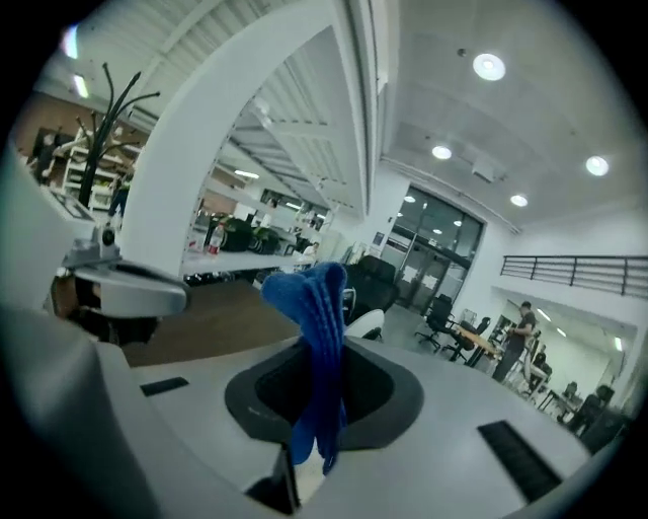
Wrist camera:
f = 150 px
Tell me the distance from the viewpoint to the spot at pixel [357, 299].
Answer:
1.21m
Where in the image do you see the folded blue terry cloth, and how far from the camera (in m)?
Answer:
[316, 305], 0.09m
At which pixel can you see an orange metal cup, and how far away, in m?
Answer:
The camera can't see the orange metal cup from here.
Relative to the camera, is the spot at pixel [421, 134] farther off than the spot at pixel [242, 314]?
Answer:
yes
